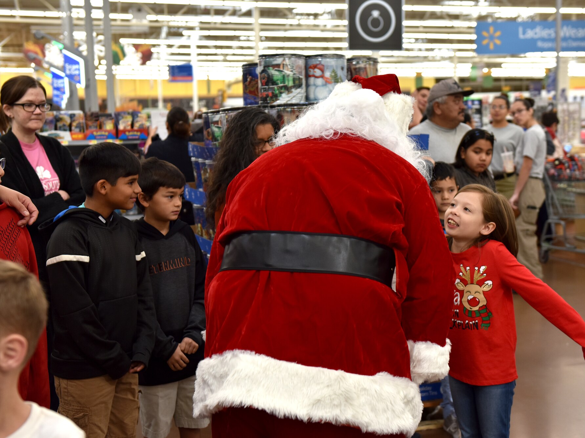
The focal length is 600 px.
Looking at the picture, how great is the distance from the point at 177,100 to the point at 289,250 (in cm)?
2047

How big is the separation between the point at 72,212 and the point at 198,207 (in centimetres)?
131

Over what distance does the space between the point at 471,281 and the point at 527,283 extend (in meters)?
0.19

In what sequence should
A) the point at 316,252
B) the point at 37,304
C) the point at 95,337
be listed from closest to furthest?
the point at 37,304 < the point at 316,252 < the point at 95,337

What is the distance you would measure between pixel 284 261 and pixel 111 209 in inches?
36.4

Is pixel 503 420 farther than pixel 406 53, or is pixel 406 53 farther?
pixel 406 53

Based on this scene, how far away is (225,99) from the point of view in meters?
18.2

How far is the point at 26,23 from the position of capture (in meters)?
18.0

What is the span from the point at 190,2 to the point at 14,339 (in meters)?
13.5

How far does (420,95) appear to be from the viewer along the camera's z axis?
19.7 ft

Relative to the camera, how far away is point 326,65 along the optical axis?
3.07 metres

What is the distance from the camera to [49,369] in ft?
7.56

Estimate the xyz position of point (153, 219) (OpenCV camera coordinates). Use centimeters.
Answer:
(-57, 0, 245)

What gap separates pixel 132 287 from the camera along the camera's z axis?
211 centimetres

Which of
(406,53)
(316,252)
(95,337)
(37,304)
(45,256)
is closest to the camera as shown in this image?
(37,304)

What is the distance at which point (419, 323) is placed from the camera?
1.60 meters

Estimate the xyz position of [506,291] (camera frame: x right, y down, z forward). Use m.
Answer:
(0.78, 0.26, 2.20)

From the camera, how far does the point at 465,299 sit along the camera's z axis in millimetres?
2180

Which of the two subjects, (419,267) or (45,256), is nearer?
(419,267)

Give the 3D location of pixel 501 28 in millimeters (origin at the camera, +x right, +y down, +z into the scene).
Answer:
(4083, -3721, 11809)

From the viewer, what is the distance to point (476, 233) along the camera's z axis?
2.24 m

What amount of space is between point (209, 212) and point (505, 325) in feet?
4.01
